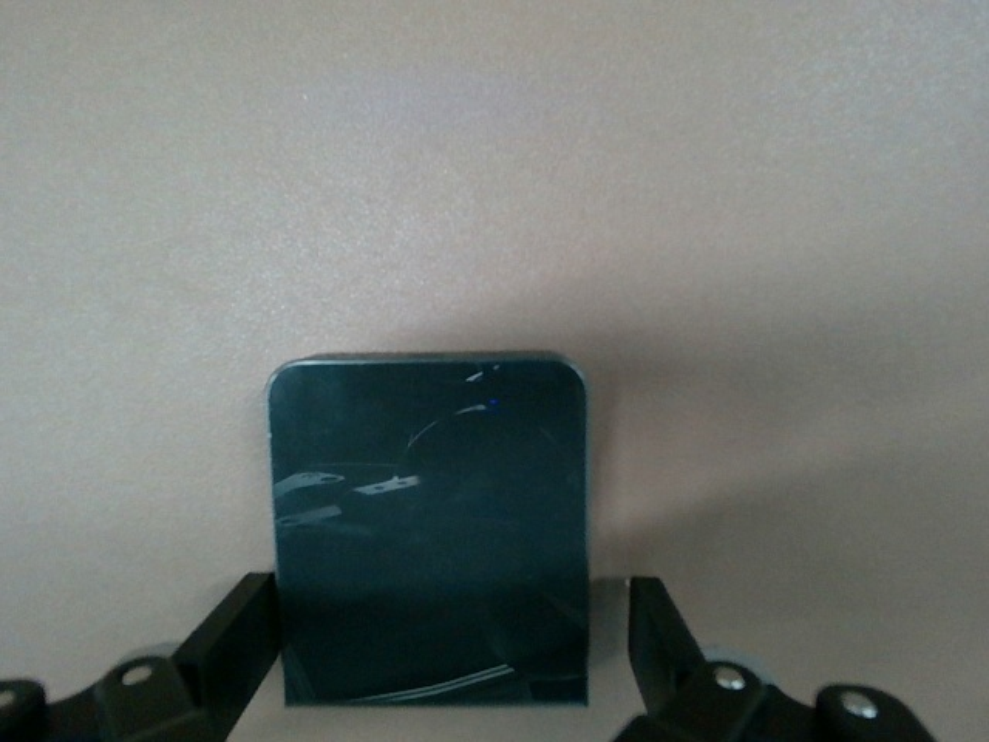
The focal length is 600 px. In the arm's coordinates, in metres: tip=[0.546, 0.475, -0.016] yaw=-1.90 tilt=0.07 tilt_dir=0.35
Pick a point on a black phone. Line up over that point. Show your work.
Black phone: at (431, 532)
Where the gripper would land: (459, 591)
Gap right in the image ≈ -0.004 m
Gap up in the image ≈ 0.025 m
Image right, in the arm's axes = (cos(yaw), sin(yaw)) = (cos(-1.90), sin(-1.90)) = (-0.323, -0.946)
Image up, in the arm's axes = (-sin(yaw), cos(yaw)) = (0.946, -0.323)
Move = gap right · image right + gap up · image up = -0.004 · (-0.323, -0.946) + 0.025 · (0.946, -0.323) = (0.025, -0.004) m
Target = tip + move = (0.546, 0.475) + (0.025, -0.004) = (0.571, 0.471) m
Length of the move = √(0.025² + (-0.004)²) = 0.025 m
Lined up before moving (within 0.02 m)? 0.025 ≥ 0.02, so no
